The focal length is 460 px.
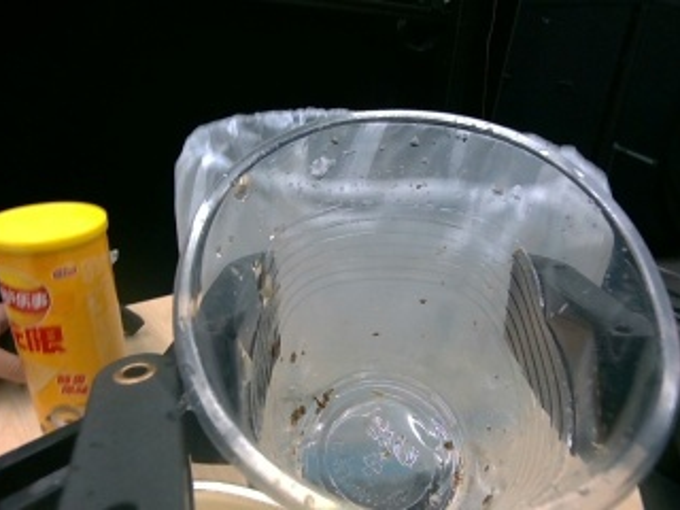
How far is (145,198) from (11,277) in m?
0.868

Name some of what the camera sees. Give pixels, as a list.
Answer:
- cup [423, 351]

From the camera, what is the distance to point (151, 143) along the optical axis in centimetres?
107.1

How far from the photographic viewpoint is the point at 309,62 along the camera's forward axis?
49.27 inches

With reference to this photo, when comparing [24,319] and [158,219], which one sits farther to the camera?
[158,219]

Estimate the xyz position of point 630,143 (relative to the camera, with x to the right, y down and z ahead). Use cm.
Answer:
(105.1, -40.4, 163.5)

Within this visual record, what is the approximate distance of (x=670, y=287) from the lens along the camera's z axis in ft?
6.929

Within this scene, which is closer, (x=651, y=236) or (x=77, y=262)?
(x=77, y=262)

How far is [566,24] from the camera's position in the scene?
1.462 metres

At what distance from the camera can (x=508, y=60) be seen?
156.3cm

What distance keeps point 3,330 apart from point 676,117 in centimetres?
228.6

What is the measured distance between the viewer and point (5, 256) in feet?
0.934

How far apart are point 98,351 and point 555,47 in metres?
1.644

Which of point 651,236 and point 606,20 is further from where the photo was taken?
point 651,236

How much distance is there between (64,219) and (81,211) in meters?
0.016

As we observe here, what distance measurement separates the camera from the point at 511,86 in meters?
1.583

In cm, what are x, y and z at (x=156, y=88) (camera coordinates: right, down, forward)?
(-40.9, -37.2, 103.5)

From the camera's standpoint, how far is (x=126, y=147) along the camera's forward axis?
1.041 meters
